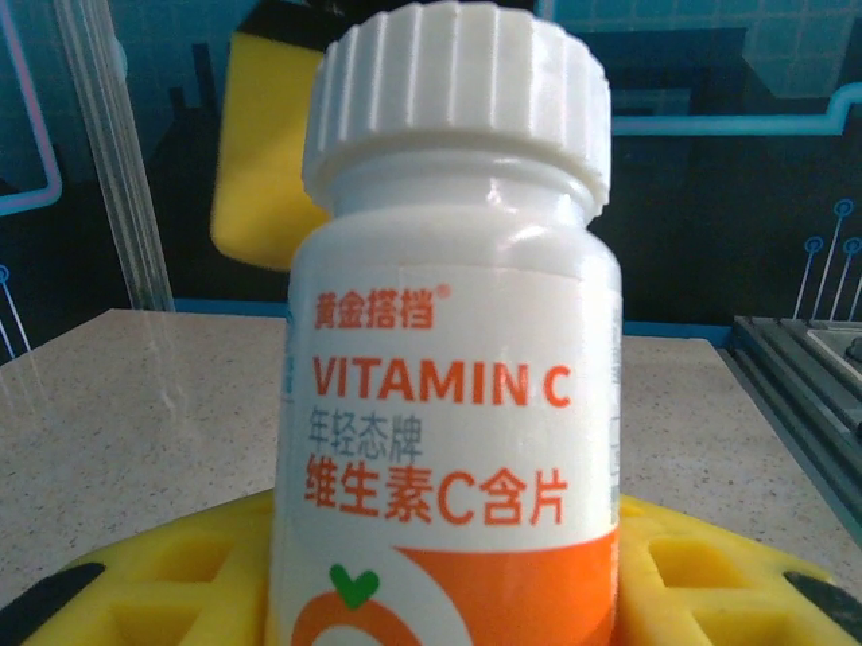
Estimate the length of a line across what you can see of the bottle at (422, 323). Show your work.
Physical size ~ 3.7 cm
Endpoints: (289, 322), (620, 326)
Size in the image = sqrt((620 - 289)**2 + (326 - 322)**2) = 331 px
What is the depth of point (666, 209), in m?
0.558
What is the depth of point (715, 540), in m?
0.063
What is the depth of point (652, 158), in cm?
54.1
